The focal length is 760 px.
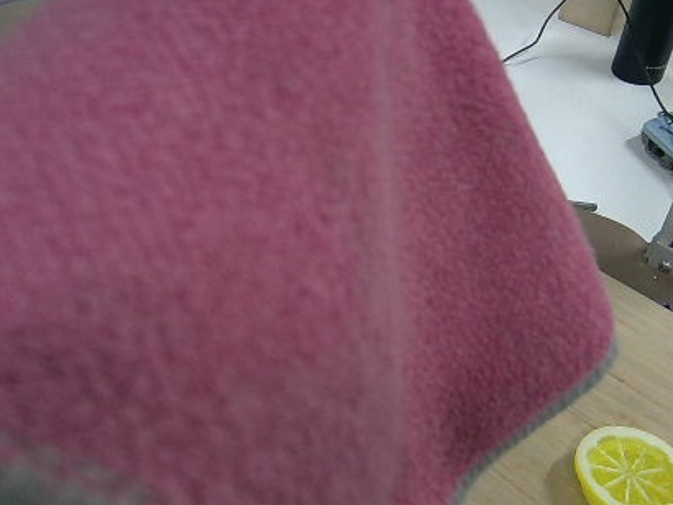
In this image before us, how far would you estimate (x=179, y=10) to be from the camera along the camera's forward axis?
0.106 meters

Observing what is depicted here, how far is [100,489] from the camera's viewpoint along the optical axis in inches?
3.49

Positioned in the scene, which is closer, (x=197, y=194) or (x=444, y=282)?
(x=197, y=194)

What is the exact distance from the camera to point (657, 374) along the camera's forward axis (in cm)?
47.8

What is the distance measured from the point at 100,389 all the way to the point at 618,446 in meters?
0.376

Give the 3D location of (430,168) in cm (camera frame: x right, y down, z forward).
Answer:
(1.8, -1.6, 14.8)

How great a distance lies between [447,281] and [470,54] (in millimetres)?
45

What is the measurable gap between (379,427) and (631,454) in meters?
0.328

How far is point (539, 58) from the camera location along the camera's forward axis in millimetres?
1117

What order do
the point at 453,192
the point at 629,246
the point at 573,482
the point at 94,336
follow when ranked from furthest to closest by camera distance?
the point at 629,246
the point at 573,482
the point at 453,192
the point at 94,336

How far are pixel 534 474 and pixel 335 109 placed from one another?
34.5cm

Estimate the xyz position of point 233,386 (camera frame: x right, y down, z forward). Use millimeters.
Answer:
(-14, 18, 101)

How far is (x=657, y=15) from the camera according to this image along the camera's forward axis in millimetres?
1019

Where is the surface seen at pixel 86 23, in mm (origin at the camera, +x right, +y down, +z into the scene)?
(-34, -31, 103)

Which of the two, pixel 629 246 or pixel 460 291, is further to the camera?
pixel 629 246

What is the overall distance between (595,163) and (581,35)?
382mm

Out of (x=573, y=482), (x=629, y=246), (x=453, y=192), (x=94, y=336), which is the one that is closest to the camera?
(x=94, y=336)

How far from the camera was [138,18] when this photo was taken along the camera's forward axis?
104 mm

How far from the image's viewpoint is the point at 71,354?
0.290ft

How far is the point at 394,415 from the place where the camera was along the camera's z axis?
0.432 ft

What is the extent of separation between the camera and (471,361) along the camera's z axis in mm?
159

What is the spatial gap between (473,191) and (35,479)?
99mm
